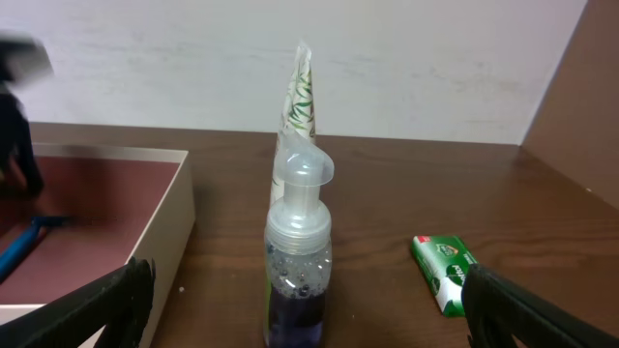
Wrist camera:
After mirroring the image left-to-right, would the green packet @ (x=441, y=254) sit to the right or left of the bottle @ (x=297, y=231)?
=> left
If the green packet @ (x=441, y=254) were slid right in the camera's view with the gripper held still, would the two get closer?
=> no
If the green packet @ (x=441, y=254) and the bottle @ (x=297, y=231) were slid sideways until both sat on one line of sight from the camera, which would block the view of the other, the bottle @ (x=297, y=231) or the green packet @ (x=441, y=254)?
=> the bottle
A list sorted from nearest to farthest from the camera puts the green packet @ (x=441, y=254) before the bottle @ (x=297, y=231). Is that order wrong or correct?
=> wrong
